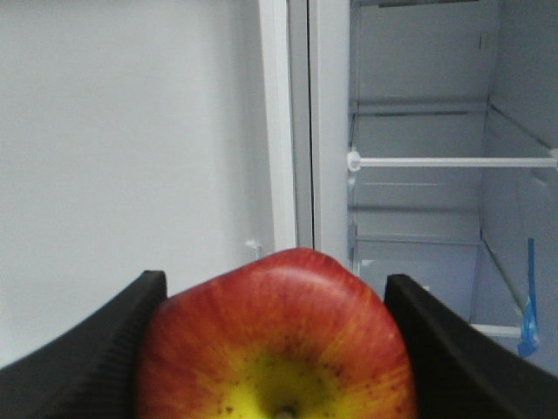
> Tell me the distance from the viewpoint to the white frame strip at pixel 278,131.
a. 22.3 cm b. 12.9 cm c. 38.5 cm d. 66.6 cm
c. 38.5 cm
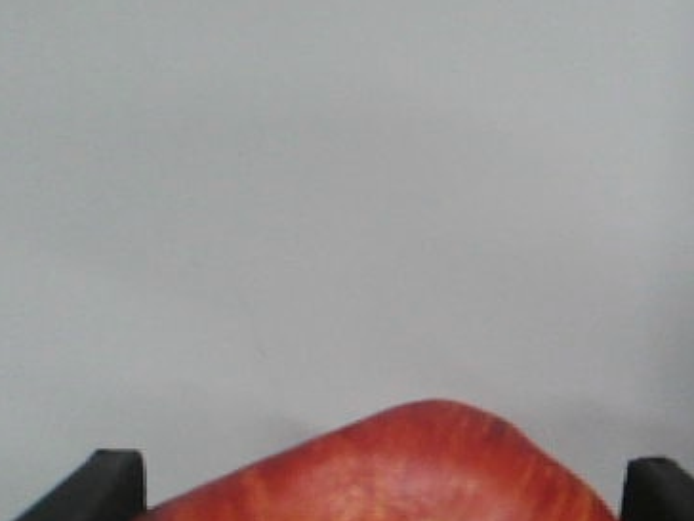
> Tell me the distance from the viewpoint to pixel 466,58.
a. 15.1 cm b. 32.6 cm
a. 15.1 cm
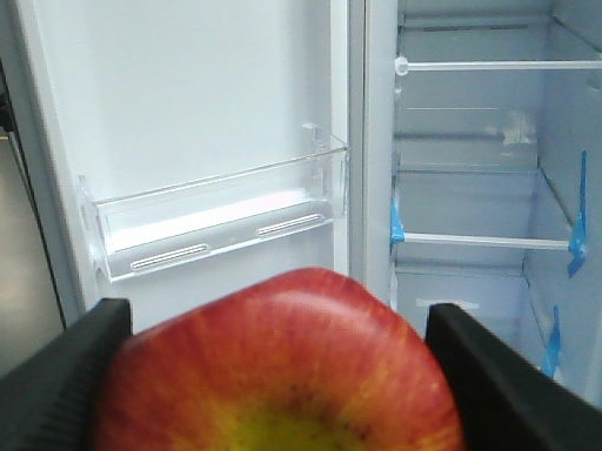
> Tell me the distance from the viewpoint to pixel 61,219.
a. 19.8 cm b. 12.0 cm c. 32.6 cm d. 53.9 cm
d. 53.9 cm
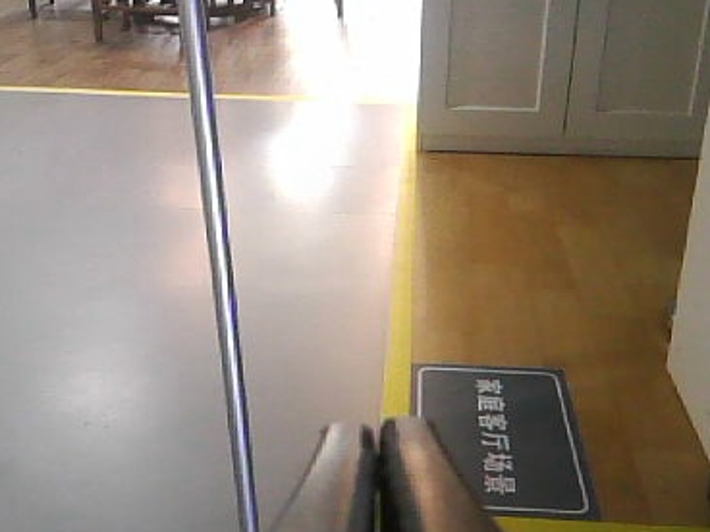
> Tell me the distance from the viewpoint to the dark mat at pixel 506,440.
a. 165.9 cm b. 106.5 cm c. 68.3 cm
a. 165.9 cm
